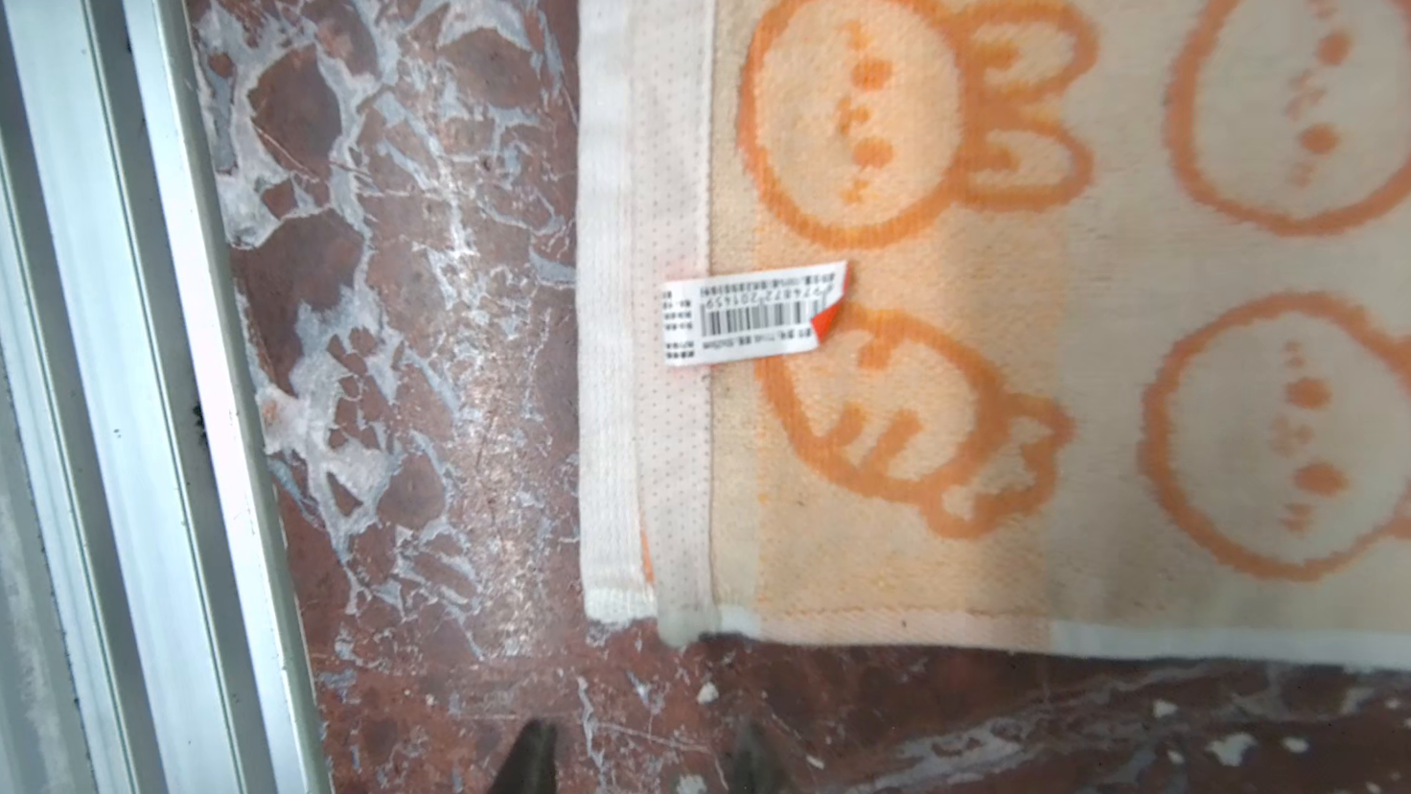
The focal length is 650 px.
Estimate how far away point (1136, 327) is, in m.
0.13
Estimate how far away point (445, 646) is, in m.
0.15
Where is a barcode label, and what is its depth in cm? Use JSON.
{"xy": [755, 309], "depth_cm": 13.7}
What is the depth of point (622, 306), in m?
0.14
